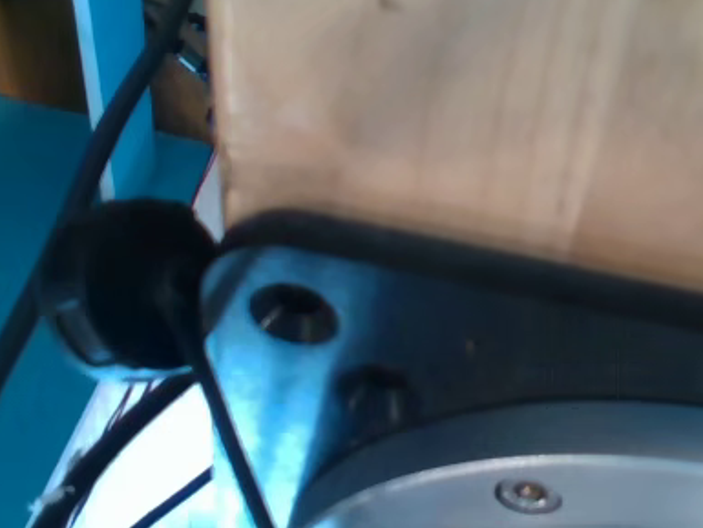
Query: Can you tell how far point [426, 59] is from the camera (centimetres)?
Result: From the viewpoint of this photo, point [426, 59] is 12.0 centimetres away.
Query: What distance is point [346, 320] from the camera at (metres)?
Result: Measured from the camera, point [346, 320] is 0.146 metres away.
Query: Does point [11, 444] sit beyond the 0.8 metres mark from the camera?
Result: yes
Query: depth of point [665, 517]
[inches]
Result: Point [665, 517] appears at a camera distance of 5.4 inches.
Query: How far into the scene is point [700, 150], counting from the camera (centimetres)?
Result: In this image, the depth of point [700, 150] is roughly 12.0 centimetres.
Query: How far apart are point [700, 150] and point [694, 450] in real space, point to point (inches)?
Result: Straight-line distance, point [700, 150] to point [694, 450]: 1.4 inches.
